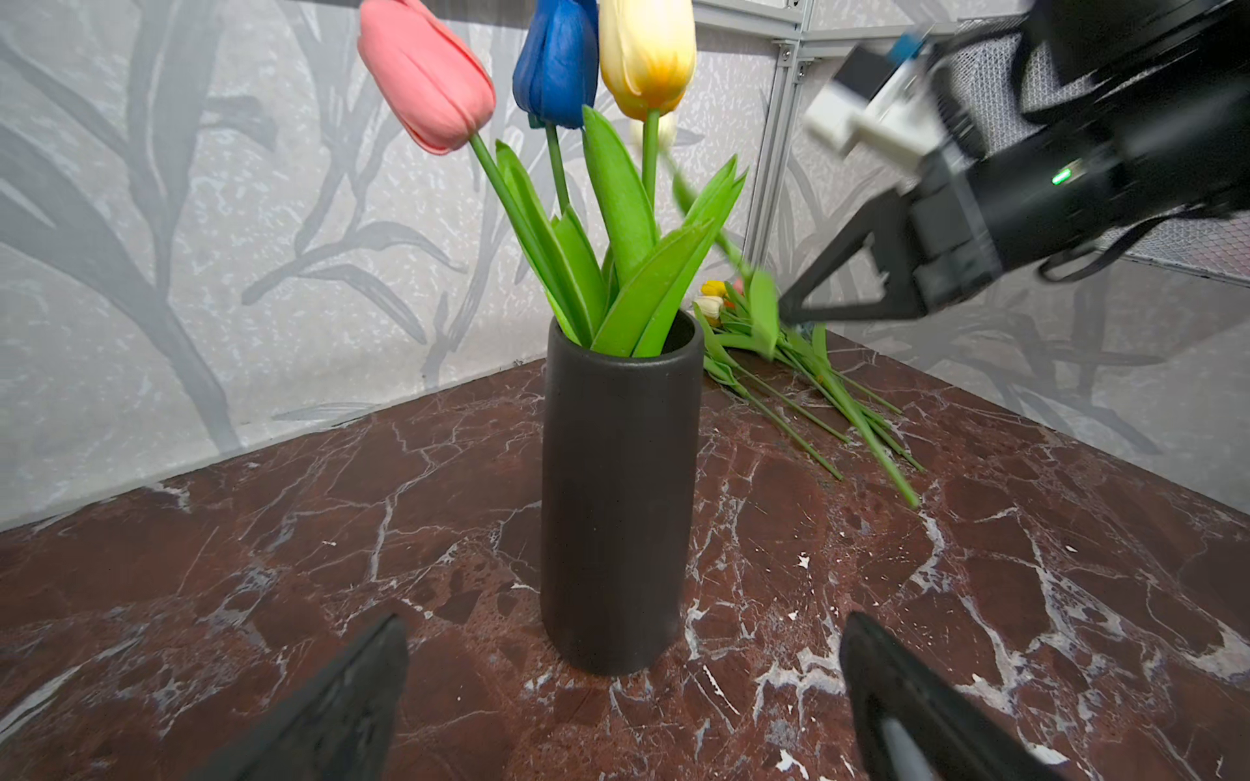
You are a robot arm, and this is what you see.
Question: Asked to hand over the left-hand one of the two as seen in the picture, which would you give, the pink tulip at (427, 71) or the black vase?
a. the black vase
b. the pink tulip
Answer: b

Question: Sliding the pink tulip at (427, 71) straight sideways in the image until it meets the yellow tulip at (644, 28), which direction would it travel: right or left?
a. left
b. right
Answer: b

